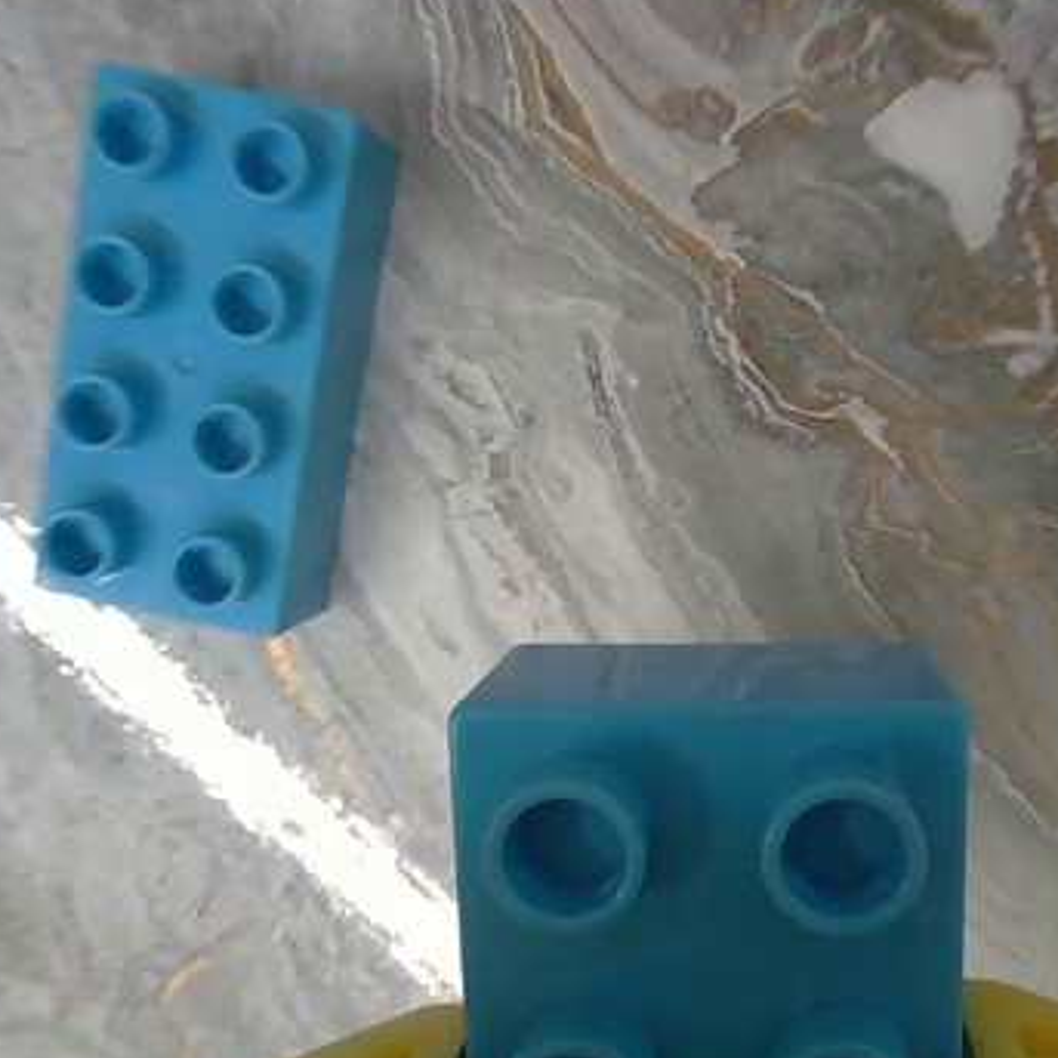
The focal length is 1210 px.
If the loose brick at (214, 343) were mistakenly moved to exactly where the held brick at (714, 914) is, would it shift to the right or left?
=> right
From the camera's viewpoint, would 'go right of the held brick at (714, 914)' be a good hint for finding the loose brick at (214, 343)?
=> no
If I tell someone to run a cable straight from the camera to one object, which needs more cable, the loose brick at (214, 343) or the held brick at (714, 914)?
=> the loose brick
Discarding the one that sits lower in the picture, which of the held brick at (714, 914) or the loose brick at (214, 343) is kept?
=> the loose brick
